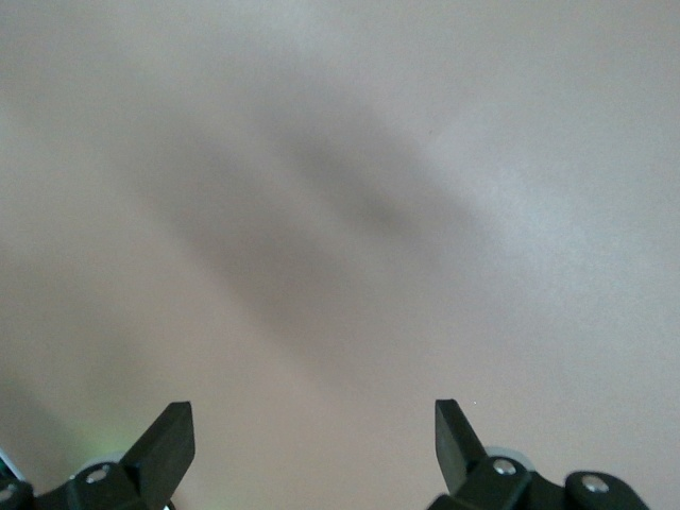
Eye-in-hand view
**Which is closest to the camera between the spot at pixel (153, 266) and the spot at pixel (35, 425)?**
In this photo, of the spot at pixel (153, 266) and the spot at pixel (35, 425), the one closer to the camera is the spot at pixel (153, 266).

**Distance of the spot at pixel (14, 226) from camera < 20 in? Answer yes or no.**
No.

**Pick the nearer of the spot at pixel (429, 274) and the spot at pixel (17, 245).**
Looking at the spot at pixel (429, 274) and the spot at pixel (17, 245), what sits nearer the lens is the spot at pixel (429, 274).

